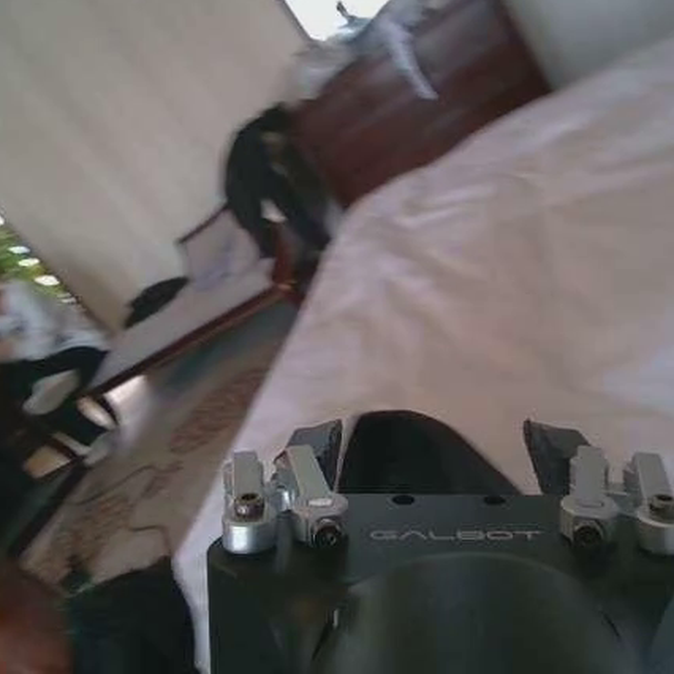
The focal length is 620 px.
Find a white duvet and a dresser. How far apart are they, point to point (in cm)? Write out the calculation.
White duvet: pixel (662, 263), depth ≈ 58.6 cm
Dresser: pixel (367, 132), depth ≈ 295.0 cm
Difference across the image ≈ 87.2 cm
Depth difference = 295.0 − 58.6 = 236.4 cm
Distance = √(difference across the image² + depth difference²) = √(87.2² + 236.4²) = 252.0 cm
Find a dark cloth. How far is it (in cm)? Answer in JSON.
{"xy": [255, 182], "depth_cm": 276.6}
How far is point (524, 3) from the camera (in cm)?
303.7
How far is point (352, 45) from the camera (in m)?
2.84
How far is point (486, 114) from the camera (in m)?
2.82
